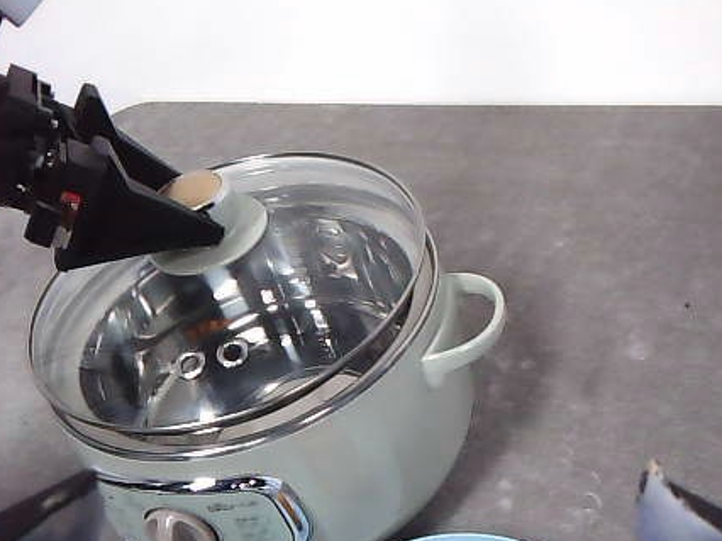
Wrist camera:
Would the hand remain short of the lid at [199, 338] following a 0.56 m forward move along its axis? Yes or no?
No.
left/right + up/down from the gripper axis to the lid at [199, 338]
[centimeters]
Shift 11.9 cm left and 11.5 cm down.
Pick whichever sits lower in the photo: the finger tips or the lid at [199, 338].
In the photo, the finger tips appear lower than the lid at [199, 338].
